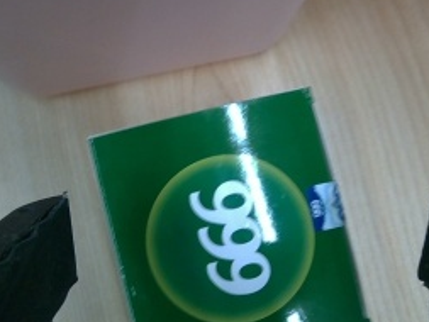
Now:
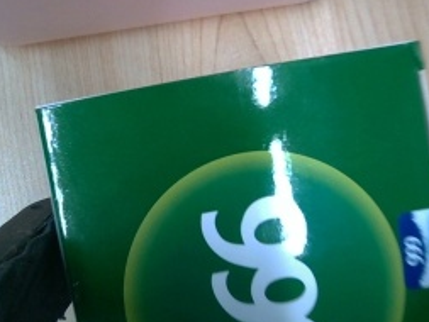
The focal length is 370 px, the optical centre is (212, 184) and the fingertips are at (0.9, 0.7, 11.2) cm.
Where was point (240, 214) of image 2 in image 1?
[213, 192]
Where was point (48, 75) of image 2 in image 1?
[69, 116]
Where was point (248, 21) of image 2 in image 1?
[215, 69]
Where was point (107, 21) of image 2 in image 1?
[114, 76]
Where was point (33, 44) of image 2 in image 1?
[57, 95]
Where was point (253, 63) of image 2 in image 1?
[221, 99]
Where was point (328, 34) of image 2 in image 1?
[274, 75]
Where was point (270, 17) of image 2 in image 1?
[231, 65]
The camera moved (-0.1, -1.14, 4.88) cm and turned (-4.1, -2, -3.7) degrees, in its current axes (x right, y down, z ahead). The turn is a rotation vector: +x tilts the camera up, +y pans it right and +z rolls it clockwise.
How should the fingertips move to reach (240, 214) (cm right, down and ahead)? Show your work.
Same point in image 1: (213, 192)
Lens distortion: small
With the camera's turn undone = (213, 192) rotated by (4.1, 2, 3.7) degrees = (226, 166)
Shift in y = 166 - 214 = -48 px
Pixels from centre = 166 - 184 = -18 px
Depth = (focal length * move down - pixels from centre * move ahead) / shift = (370 * (-1.14) - (-18) * 4.88) / (-48) = (-421.8 - (-87.84)) / (-48) = -333.96 / (-48) = 7.0 cm
Right of the camera = (x - centre x) * depth / focal length = (240 - 212) * 7.0 / 370 = 0.5 cm
Down from the camera = (y - centre y) * depth / focal length = (214 - 184) * 7.0 / 370 = 0.6 cm
Offset = (right, down, depth) - fingertips = (0.5, 0.6, 7.0) - (0.9, 0.7, 11.2) = (-0.4, -0.1, -4.2) cm
Between the fingers? maybe
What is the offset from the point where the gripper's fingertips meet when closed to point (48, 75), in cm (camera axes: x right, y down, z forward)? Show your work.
Same point in image 1: (69, 116)
Lens distortion: small
With the camera's turn undone = (69, 116) rotated by (4.1, 2, 3.7) degrees = (87, 80)
Shift in x = 87 - 48 = 39 px
Pixels from centre = 87 - 212 = -125 px
Depth = (focal length * move right - pixels from centre * move ahead) / shift = (370 * (-0.1) - (-125) * 4.88) / 39 = (-37 - (-610)) / 39 = 573 / 39 = 14.7 cm
Right of the camera = (x - centre x) * depth / focal length = (48 - 212) * 14.7 / 370 = -6.5 cm
Down from the camera = (y - centre y) * depth / focal length = (75 - 184) * 14.7 / 370 = -4.3 cm
Offset = (right, down, depth) - fingertips = (-6.5, -4.3, 14.7) - (0.9, 0.7, 11.2) = (-7.4, -5.0, 3.5) cm
Between the fingers? no
